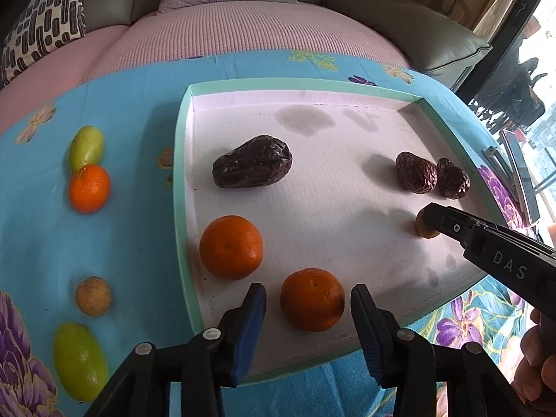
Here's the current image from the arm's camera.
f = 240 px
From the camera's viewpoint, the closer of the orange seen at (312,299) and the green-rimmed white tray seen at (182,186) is the orange.
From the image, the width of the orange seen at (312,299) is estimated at 3 centimetres.
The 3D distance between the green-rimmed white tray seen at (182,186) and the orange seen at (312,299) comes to 10 centimetres.
